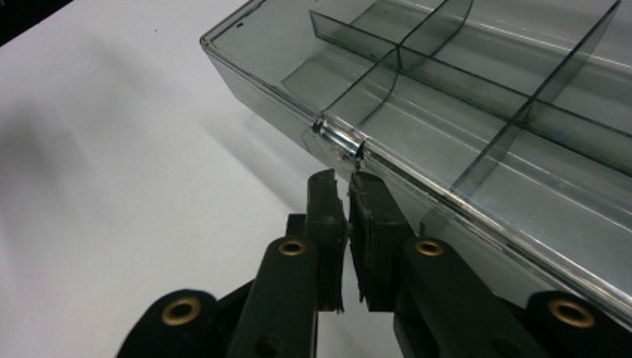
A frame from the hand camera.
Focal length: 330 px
Input: From this vantage point, how far off is the spot at [136, 284]?
a. 0.15 meters
b. 0.25 meters
Output: a
Input: the spot at [43, 85] or the spot at [227, 309] nearer to camera
a. the spot at [227, 309]
b. the spot at [43, 85]
Output: a
Input: I need to know which is nearer the camera, the spot at [598, 142] or the spot at [356, 231].
a. the spot at [598, 142]
b. the spot at [356, 231]
Output: b
